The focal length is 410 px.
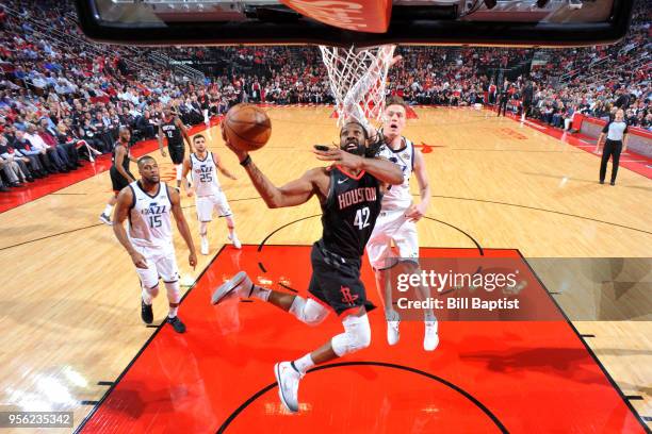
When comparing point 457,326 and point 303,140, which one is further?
point 303,140

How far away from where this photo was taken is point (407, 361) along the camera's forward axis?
3.79 m

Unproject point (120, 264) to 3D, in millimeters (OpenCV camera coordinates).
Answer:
(-2860, 661, 5773)

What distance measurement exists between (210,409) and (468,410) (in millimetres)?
2037

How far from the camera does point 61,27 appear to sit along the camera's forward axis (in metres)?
19.7

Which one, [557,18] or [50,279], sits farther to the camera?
[50,279]

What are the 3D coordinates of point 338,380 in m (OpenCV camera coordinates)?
(0.11, 1.41, 3.57)

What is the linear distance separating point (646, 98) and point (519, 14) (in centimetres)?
1767

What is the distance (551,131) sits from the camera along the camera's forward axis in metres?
16.7

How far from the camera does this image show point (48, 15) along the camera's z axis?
19703mm

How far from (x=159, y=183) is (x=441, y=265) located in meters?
3.66

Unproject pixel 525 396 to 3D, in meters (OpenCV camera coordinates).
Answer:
(1.65, 1.49, 3.43)

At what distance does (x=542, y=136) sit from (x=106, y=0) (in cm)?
1615

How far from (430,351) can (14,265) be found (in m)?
5.69

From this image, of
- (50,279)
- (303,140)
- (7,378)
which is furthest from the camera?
(303,140)

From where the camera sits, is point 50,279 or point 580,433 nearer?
point 580,433

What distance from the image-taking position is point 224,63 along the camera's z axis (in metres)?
26.2

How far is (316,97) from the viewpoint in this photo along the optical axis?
24906mm

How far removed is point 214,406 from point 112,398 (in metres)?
0.88

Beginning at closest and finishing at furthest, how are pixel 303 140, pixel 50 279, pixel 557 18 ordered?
pixel 557 18 → pixel 50 279 → pixel 303 140

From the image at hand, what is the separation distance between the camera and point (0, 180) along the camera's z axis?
29.0 feet

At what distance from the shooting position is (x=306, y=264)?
5664 millimetres

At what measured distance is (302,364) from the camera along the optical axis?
308cm
